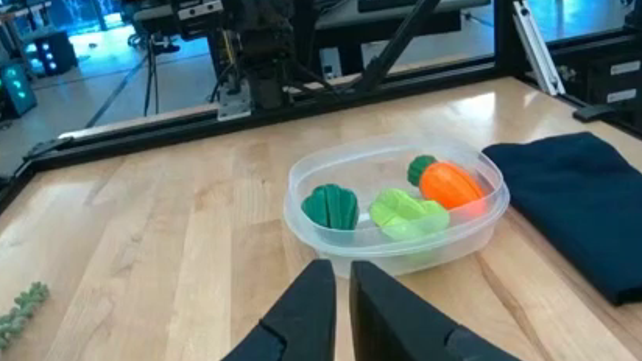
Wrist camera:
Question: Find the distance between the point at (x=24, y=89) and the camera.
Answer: That's 436.5 centimetres.

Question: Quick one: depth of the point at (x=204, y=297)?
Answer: The camera is 39.8 centimetres from the point at (x=204, y=297).

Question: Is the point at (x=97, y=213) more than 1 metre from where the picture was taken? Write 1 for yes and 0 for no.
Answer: 0

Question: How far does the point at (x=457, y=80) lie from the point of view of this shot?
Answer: Looks like 77.1 centimetres.

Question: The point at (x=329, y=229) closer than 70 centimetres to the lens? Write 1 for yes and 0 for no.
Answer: 1

